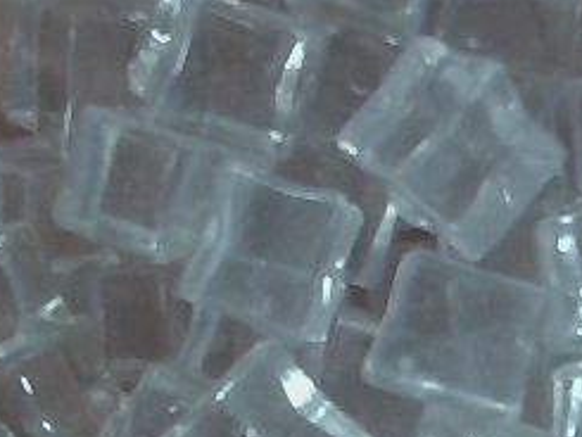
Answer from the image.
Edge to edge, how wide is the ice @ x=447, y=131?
The ice @ x=447, y=131: about 0.028 meters.

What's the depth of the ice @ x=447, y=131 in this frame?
Maybe 0.165 meters.

